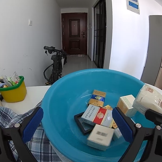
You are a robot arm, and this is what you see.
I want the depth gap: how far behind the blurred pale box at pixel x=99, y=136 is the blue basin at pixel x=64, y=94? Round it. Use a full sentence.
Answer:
The camera's distance to the blue basin at pixel x=64, y=94 is greater than its distance to the blurred pale box at pixel x=99, y=136 by 4 in.
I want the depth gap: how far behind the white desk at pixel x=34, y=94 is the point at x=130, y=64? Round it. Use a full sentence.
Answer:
The camera's distance to the point at x=130, y=64 is greater than its distance to the white desk at pixel x=34, y=94 by 45 in.
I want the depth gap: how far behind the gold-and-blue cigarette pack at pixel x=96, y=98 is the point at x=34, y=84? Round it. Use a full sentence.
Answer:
The camera's distance to the point at x=34, y=84 is greater than its distance to the gold-and-blue cigarette pack at pixel x=96, y=98 by 34 in.
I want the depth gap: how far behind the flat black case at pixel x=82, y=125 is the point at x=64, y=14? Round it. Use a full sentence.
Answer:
The camera's distance to the point at x=64, y=14 is greater than its distance to the flat black case at pixel x=82, y=125 by 106 in.
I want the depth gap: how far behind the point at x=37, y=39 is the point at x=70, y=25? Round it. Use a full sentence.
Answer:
The camera's distance to the point at x=70, y=25 is greater than its distance to the point at x=37, y=39 by 82 in.
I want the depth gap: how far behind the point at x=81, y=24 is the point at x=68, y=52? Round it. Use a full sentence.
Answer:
The camera's distance to the point at x=68, y=52 is greater than its distance to the point at x=81, y=24 by 26 in.
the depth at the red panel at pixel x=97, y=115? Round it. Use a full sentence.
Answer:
The red panel at pixel x=97, y=115 appears at a camera distance of 8 in.
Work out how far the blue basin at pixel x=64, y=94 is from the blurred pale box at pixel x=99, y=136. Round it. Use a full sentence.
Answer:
The actual distance between the blue basin at pixel x=64, y=94 and the blurred pale box at pixel x=99, y=136 is close to 7 in.
